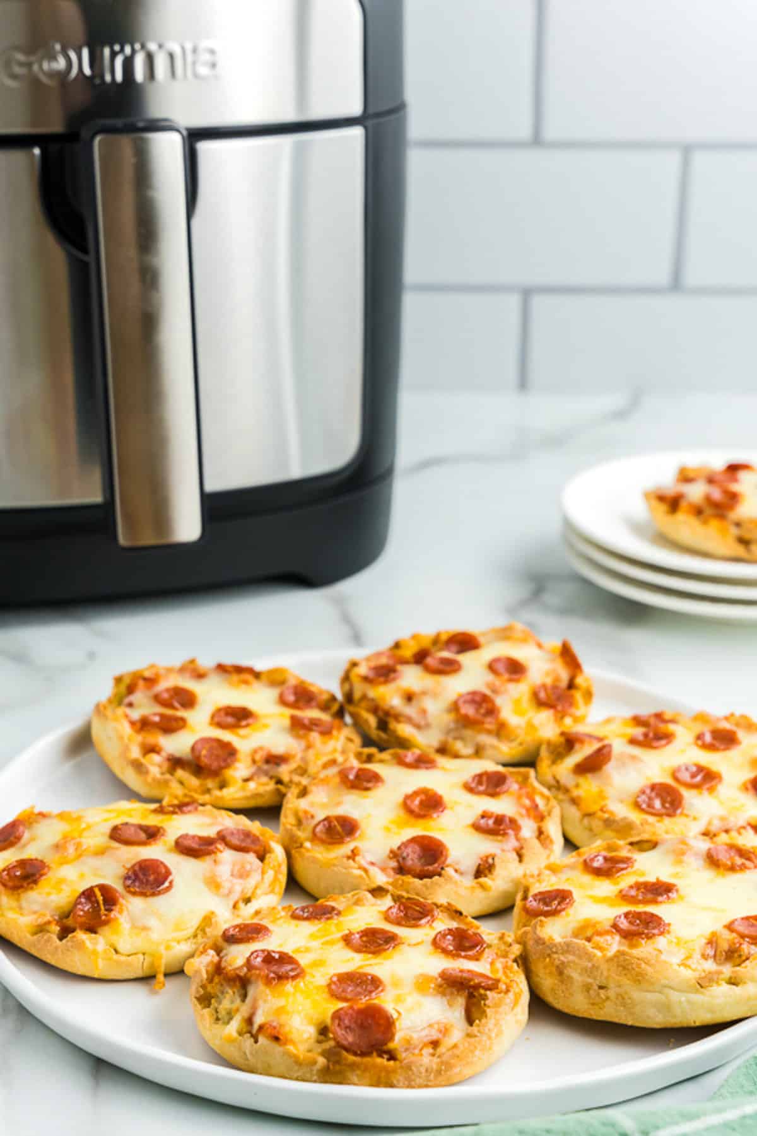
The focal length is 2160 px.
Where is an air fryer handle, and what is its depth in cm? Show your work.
Pixel: (149, 334)
Opposite edges: (135, 130), (159, 542)
Size in the image = sqrt((159 - 135)^2 + (542 - 130)^2) = 413 px
Actual size ≈ 15.2 cm
Distance = focal length * actual size / size in the image = 2160 * 15.2 / 413 = 79.5 cm
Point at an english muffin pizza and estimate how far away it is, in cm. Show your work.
Pixel: (359, 991)
Opposite edges: (192, 991), (527, 994)
Size in the image = sqrt((527 - 192)^2 + (994 - 991)^2) = 335 px
Actual size ≈ 9.7 cm
Distance = focal length * actual size / size in the image = 2160 * 9.7 / 335 = 62.5 cm
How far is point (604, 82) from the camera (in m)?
1.157
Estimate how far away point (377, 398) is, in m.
0.899
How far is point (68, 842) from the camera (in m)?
0.692
